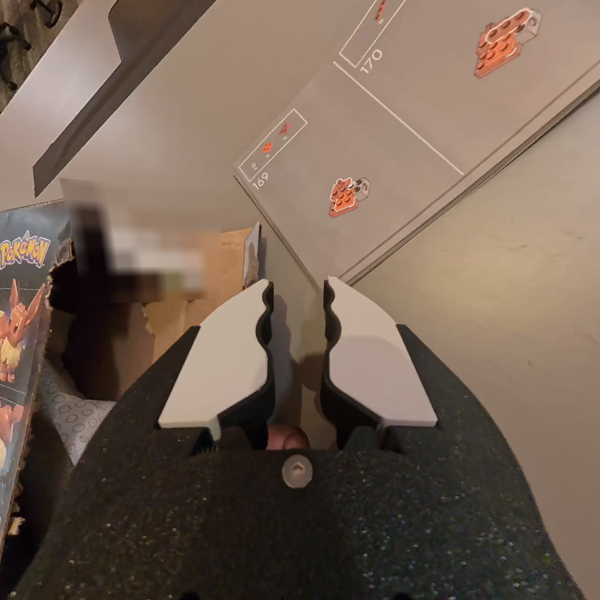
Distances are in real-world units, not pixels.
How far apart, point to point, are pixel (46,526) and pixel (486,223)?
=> 31.5 cm
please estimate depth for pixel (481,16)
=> 12.3 cm
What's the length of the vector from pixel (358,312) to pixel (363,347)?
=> 2.0 cm
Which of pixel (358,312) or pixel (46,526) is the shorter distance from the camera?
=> pixel (358,312)
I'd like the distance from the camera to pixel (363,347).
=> 8.4 cm
